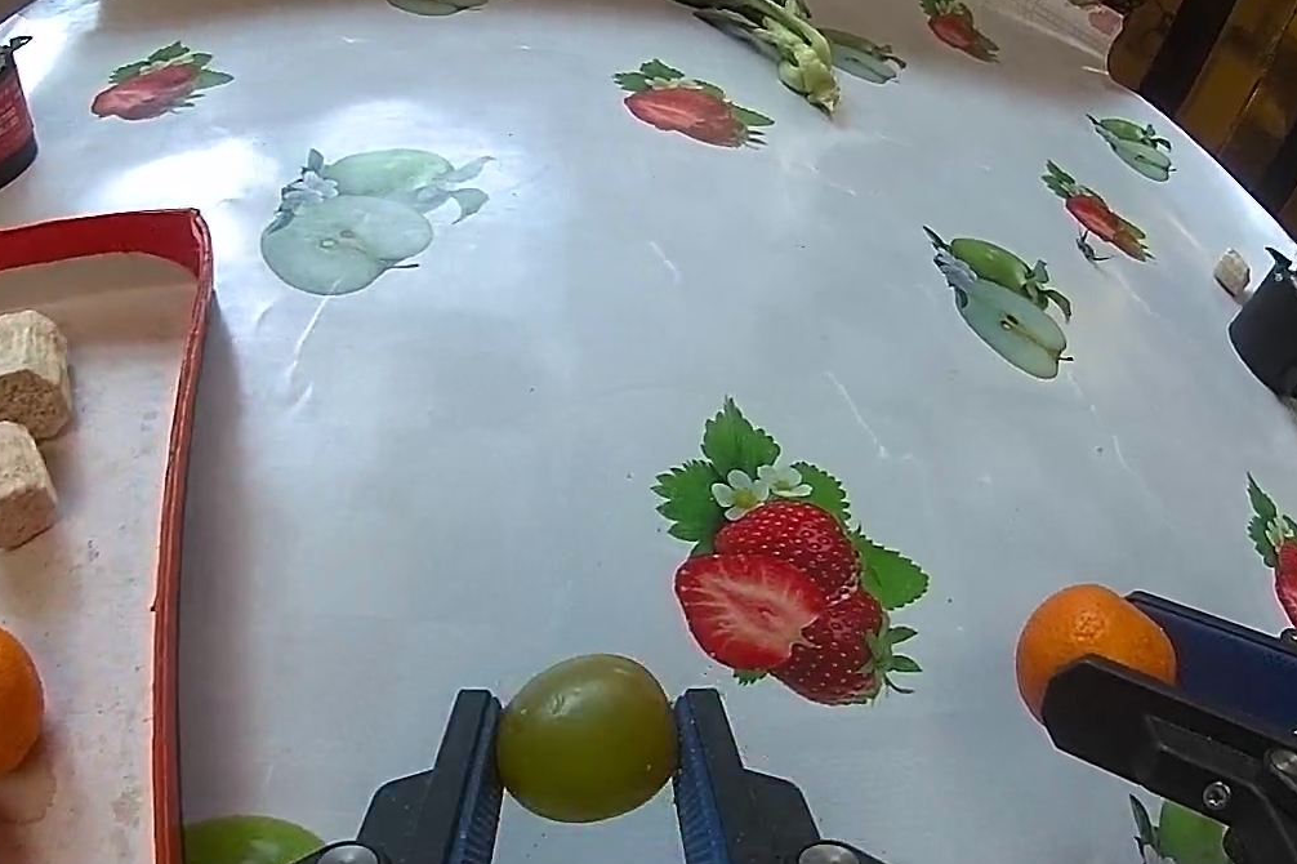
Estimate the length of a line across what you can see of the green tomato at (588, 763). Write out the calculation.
Actual size ≈ 2.5 cm
Edge pixels: (574, 657), (597, 822)
Apparent size = sqrt((597 - 574)^2 + (822 - 657)^2) = 167 px
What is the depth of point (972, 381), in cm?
26.8
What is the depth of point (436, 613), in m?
0.187
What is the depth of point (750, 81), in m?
0.386
